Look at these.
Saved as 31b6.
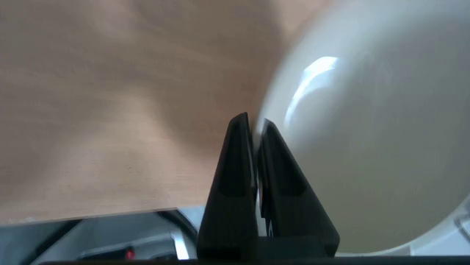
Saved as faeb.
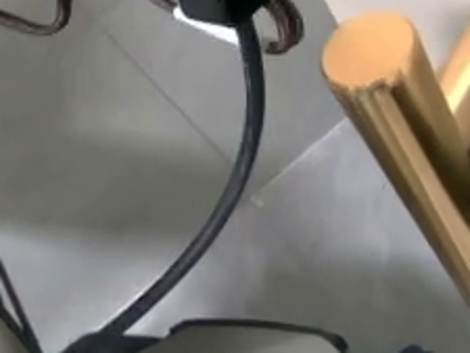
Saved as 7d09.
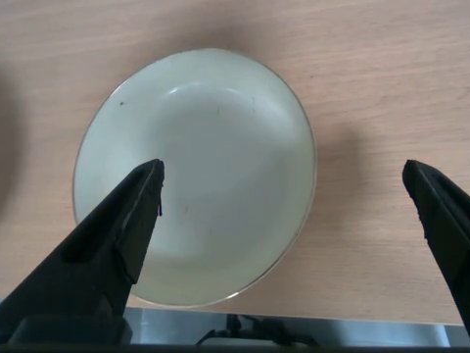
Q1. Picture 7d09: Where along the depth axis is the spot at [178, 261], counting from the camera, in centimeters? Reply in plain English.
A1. The z-distance from the camera to the spot at [178, 261] is 18.9cm.

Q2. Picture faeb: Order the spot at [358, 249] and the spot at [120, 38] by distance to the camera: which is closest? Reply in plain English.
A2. In the comparison between the spot at [358, 249] and the spot at [120, 38], the closer to the camera is the spot at [120, 38].

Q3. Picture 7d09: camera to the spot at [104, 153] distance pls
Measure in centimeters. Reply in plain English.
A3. The camera sees the spot at [104, 153] at a depth of 20.9cm.

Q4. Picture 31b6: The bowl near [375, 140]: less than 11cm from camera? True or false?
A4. false

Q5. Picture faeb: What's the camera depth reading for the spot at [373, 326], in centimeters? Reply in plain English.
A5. Seen from the camera, the spot at [373, 326] lies at a depth of 76.6cm.

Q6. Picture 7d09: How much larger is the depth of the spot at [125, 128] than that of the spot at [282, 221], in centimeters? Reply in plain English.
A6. The additional distance from the camera to the spot at [125, 128], beyond the spot at [282, 221], is 3.6cm.

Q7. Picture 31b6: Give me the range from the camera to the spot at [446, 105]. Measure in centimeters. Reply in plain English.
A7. The distance from the camera to the spot at [446, 105] is 13.8cm.

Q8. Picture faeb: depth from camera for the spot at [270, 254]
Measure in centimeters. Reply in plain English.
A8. The camera is separated from the spot at [270, 254] by 85.3cm.

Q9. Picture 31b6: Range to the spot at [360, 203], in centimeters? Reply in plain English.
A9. The scene depth at the spot at [360, 203] is 14.7cm.

